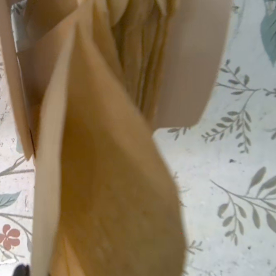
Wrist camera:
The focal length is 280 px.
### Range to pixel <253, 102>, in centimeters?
Roughly 20.7 cm from the viewpoint.

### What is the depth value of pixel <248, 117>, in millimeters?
About 207 mm.

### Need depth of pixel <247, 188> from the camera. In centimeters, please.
The depth is 20.9 cm.

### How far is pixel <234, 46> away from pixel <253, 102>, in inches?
Around 1.3 in.

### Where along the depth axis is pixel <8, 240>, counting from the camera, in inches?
Somewhere near 6.6 in.

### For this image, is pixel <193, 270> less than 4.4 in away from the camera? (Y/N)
N

